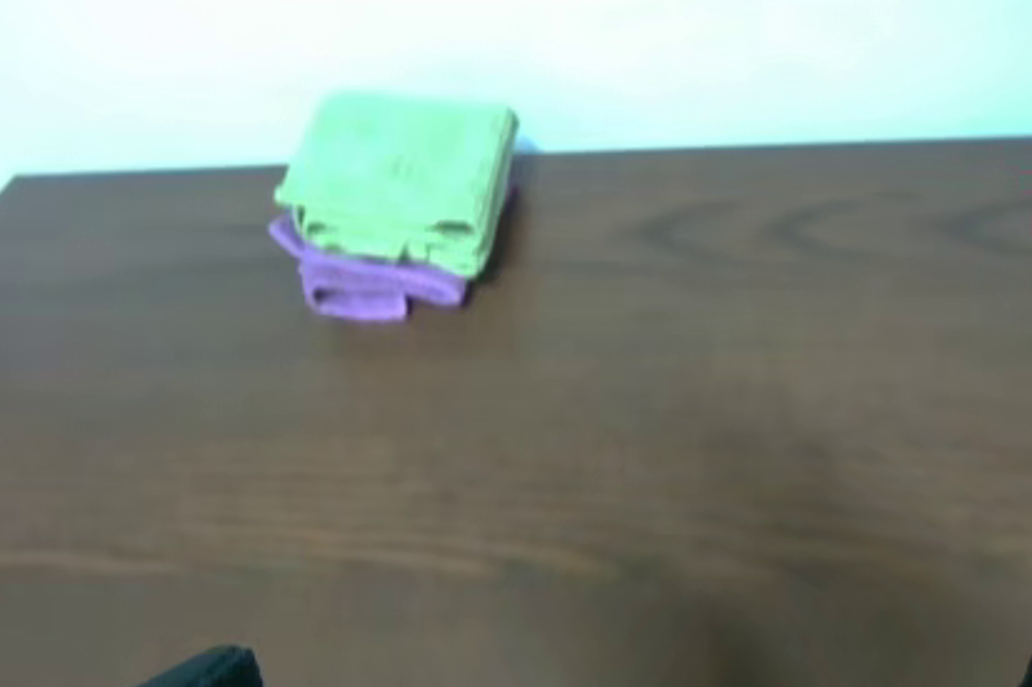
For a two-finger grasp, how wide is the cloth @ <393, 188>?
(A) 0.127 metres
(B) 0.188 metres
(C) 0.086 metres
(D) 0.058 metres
(A) 0.127 metres
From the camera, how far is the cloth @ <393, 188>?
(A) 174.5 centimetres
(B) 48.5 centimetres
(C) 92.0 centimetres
(B) 48.5 centimetres
